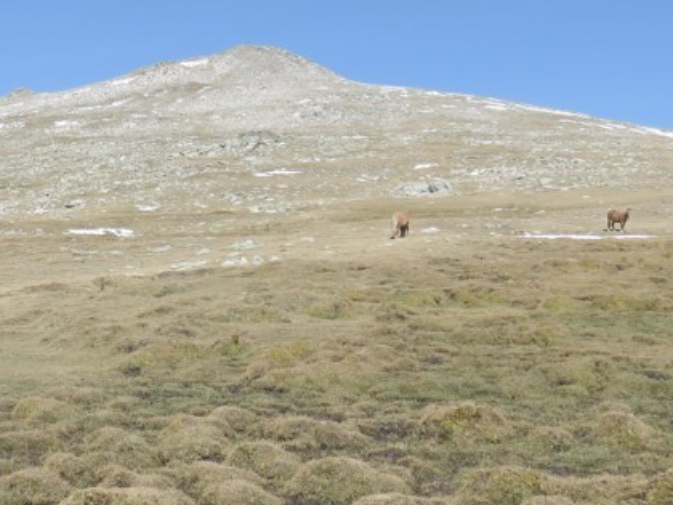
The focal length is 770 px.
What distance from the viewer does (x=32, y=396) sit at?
23.6m

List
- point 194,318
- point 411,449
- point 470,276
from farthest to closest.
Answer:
point 470,276
point 194,318
point 411,449

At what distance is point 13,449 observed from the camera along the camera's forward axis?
19.4m

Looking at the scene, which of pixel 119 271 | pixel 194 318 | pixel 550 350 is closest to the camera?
pixel 550 350

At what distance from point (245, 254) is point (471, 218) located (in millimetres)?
24074

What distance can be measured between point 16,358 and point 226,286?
48.8 feet

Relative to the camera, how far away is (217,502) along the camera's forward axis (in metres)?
15.8

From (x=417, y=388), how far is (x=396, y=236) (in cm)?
3809

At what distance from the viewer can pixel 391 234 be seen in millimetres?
64090

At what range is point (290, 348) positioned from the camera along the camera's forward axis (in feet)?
98.8

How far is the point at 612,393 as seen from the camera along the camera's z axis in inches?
964

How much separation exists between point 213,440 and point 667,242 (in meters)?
43.9

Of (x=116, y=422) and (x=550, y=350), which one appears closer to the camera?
(x=116, y=422)

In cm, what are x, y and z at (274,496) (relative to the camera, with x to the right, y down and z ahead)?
(-135, 541, 1657)

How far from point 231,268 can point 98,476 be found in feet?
107

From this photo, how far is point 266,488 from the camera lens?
17.0 meters

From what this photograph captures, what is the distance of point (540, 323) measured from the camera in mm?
33667

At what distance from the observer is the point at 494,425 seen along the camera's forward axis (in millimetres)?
20778

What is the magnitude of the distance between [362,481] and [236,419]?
20.0 ft

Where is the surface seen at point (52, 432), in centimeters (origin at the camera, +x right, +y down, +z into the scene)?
(-760, 487, 2043)

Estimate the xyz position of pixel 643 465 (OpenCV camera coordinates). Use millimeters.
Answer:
(7402, 5171, 18030)

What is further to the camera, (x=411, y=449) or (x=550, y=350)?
(x=550, y=350)

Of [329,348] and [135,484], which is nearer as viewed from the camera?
[135,484]
